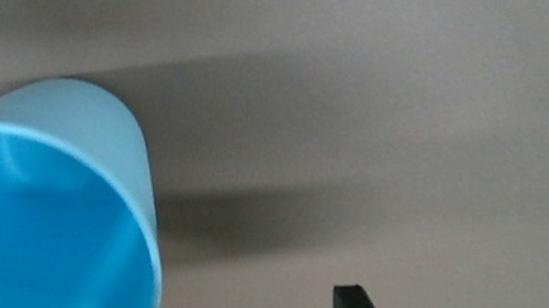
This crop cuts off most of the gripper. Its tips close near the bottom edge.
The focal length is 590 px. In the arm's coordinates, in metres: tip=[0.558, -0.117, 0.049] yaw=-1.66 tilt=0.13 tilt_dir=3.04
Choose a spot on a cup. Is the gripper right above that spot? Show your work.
Cup: pixel (21, 201)
Spot straight below the gripper: (163, 295)
Offset right in the image ≈ -0.054 m
Offset up in the image ≈ 0.003 m
Image right, in the arm's axes = (cos(yaw), sin(yaw)) = (cos(-1.66), sin(-1.66)) = (-0.089, -0.996)
Image up, in the arm's axes = (-sin(yaw), cos(yaw)) = (0.996, -0.089)
Move = offset right * image right + offset up * image up = -0.054 * (-0.089, -0.996) + 0.003 * (0.996, -0.089) = (0.008, 0.054) m
Goal = tip + move = (0.558, -0.117) + (0.008, 0.054) = (0.566, -0.063) m
Distance to move = sqrt(0.008^2 + 0.054^2) = 0.055 m
Lined up (within 0.02 m)? 0.055 >= 0.02, so no
